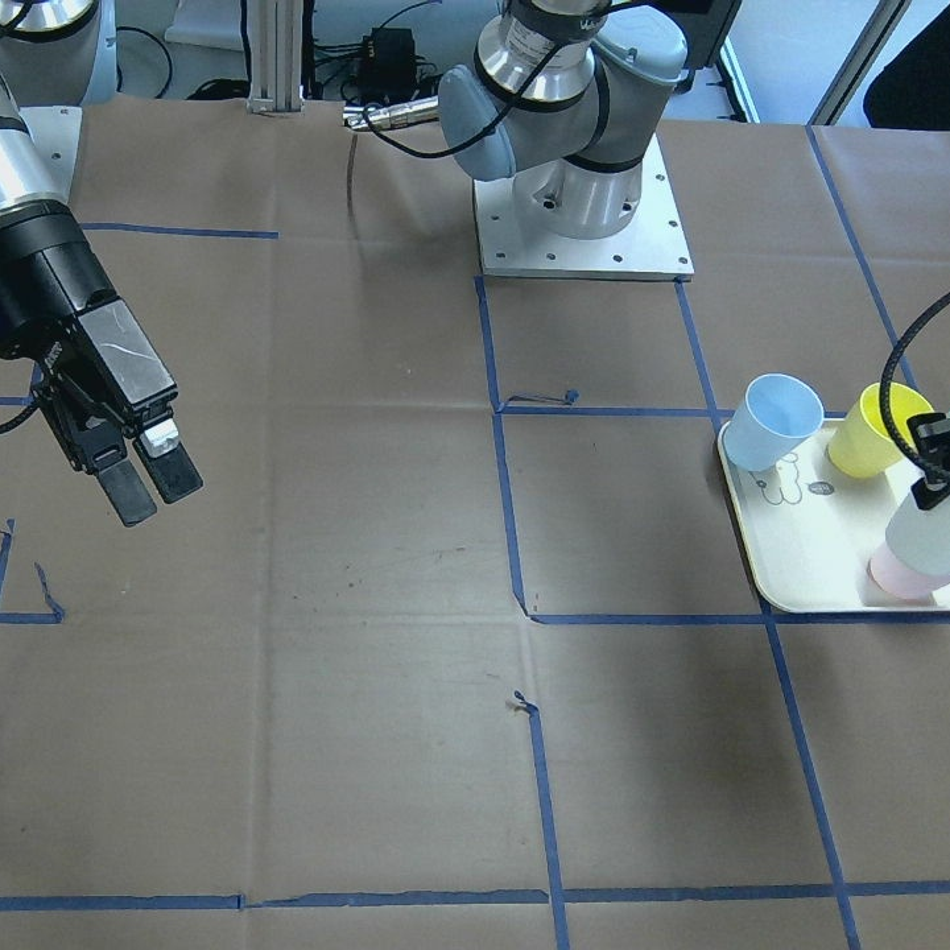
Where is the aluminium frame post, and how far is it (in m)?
(276, 25), 1.088 m
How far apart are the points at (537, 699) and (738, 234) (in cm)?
67.0
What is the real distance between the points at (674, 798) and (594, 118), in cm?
66.0
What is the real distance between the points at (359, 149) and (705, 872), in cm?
87.5
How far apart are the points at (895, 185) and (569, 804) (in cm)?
93.5
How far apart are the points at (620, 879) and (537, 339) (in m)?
0.563
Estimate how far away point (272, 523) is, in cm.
90.2
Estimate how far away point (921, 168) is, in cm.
121.5
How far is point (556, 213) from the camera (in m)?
1.089
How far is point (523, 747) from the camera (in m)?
0.807
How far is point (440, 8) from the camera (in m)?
2.411
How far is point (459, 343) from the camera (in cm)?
102.9
